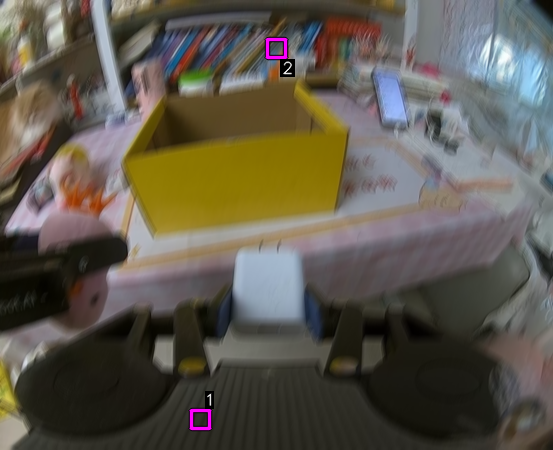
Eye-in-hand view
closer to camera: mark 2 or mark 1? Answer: mark 1
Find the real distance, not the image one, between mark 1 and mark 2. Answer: About 89.1 centimetres apart.
